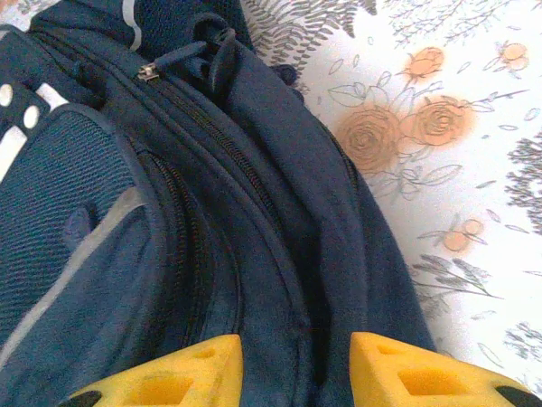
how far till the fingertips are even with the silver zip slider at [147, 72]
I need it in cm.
around 11.7 cm
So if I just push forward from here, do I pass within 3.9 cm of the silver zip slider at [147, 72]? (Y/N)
N
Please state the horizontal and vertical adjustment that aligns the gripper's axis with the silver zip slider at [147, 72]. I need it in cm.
left by 7.1 cm / up by 6.3 cm
